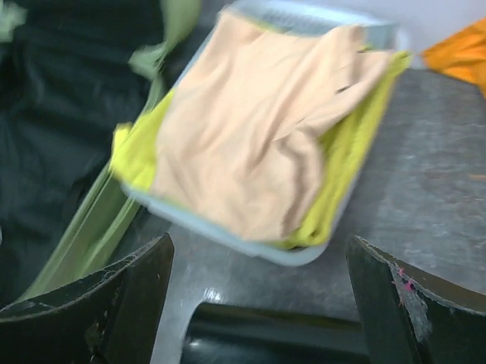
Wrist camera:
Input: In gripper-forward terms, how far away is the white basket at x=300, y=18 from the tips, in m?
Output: 0.420 metres.
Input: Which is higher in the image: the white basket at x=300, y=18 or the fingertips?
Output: The white basket at x=300, y=18.
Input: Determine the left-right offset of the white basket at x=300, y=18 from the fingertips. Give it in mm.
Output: 59 millimetres right.
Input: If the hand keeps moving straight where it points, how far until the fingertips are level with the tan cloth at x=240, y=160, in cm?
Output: 17.4 centimetres.
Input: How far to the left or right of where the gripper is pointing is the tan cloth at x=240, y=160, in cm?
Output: 2.1 centimetres left.
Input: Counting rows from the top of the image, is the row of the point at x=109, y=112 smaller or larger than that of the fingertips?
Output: Smaller.
